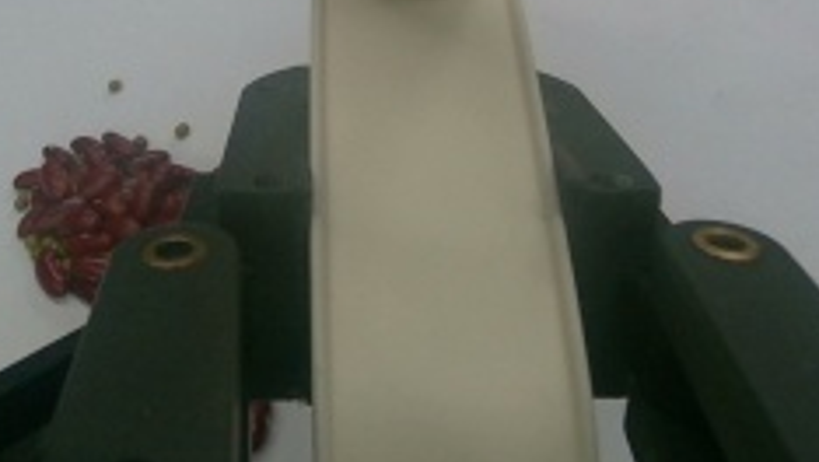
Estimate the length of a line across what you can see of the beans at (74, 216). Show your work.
True span ~ 4.9 cm
Opposite edges: (32, 256), (151, 147)
Span in the image = sqrt((151 - 32)**2 + (256 - 147)**2) = 161 px
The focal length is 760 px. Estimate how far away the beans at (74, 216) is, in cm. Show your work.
Depth = focal length * true span / span in the image = 760 * 4.9 / 161 = 23.1 cm
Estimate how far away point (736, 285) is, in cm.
6.6
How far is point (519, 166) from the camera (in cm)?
8.3
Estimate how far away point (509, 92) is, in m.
0.087
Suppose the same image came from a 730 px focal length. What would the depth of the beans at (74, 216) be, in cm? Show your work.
Depth = focal length * true span / span in the image = 730 * 4.9 / 161 = 22.2 cm
